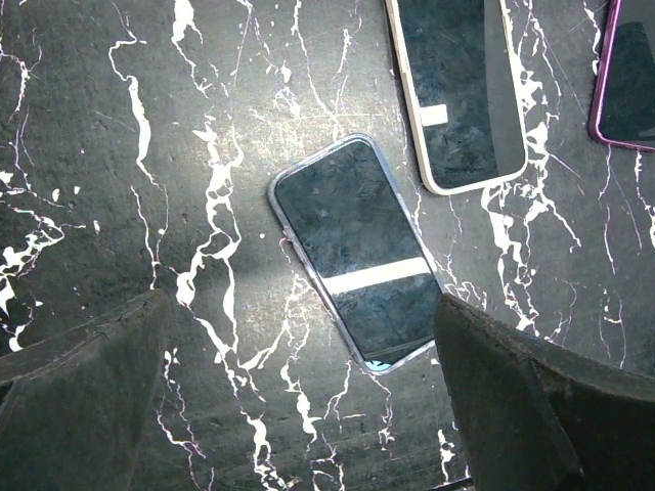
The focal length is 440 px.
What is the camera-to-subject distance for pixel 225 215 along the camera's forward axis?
27.3cm

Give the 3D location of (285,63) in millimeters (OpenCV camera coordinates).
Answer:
(-27, -112, 273)

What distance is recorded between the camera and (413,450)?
32.0 centimetres

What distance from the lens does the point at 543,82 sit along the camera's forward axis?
0.316 meters

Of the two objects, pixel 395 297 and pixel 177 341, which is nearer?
pixel 177 341

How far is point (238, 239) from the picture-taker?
27.6 cm

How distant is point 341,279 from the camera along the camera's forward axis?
11.19 inches

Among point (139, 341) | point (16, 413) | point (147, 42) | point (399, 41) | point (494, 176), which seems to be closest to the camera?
point (16, 413)

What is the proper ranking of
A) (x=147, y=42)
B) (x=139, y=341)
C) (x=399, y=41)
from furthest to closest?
(x=399, y=41), (x=147, y=42), (x=139, y=341)

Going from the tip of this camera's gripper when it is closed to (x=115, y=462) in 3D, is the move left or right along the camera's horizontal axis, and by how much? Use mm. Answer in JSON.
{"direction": "left", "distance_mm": 43}

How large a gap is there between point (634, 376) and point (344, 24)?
260mm

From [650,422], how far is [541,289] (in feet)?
0.979

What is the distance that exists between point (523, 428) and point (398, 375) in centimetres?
22.8

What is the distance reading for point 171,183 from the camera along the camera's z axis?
0.263 meters

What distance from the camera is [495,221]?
317mm

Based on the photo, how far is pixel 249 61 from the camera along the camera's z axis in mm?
267

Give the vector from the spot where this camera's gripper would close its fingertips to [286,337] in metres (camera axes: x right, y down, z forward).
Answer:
(-0.018, 0.041, 0.140)

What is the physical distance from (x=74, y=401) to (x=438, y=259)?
0.848 feet

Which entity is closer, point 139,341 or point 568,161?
point 139,341

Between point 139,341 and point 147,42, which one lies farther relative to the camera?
point 147,42

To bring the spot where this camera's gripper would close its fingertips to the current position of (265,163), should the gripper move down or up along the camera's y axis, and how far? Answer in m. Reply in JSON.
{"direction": "up", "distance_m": 0.071}

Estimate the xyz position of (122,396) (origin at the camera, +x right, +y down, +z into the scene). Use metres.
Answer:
(-0.052, 0.038, 0.109)

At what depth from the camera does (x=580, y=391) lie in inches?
2.82

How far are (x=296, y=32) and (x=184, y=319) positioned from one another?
0.191 meters

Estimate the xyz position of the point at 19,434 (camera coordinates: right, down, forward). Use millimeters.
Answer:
(-51, 31, 69)

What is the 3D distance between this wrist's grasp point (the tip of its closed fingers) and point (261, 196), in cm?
14.1

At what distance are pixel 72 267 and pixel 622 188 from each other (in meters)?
0.387
